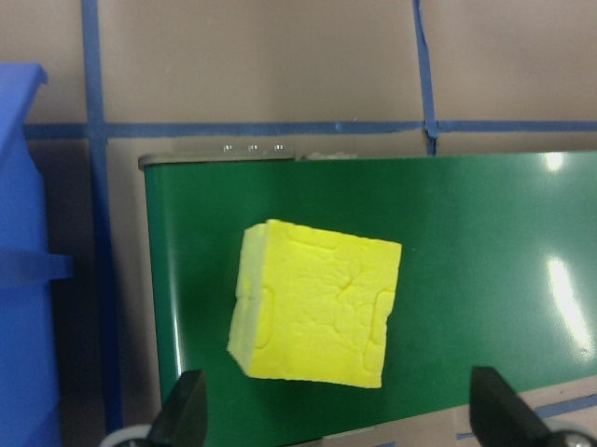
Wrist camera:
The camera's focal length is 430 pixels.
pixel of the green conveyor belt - <484, 278>
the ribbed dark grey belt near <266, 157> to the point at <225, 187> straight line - not found
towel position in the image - not in view
